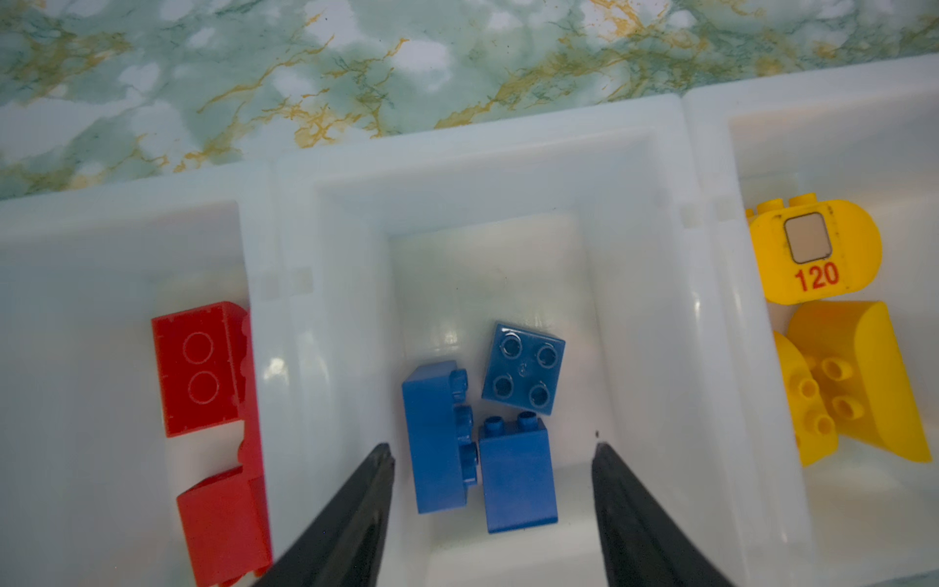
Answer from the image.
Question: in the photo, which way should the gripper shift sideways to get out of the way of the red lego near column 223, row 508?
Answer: right

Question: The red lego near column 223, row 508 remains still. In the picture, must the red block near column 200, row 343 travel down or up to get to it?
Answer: down

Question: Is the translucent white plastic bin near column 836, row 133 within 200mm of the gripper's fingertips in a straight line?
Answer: yep

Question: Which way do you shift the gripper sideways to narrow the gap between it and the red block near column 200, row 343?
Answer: left

